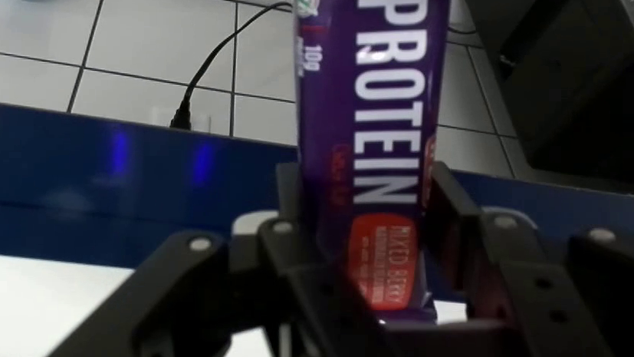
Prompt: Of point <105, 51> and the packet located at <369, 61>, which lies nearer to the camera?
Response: packet located at <369, 61>

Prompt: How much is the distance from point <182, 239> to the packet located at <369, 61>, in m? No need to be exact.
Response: 0.06

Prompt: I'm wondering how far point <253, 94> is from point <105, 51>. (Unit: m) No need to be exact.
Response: 0.21

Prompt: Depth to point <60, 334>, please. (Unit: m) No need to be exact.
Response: 0.25

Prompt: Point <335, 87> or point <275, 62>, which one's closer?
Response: point <335, 87>

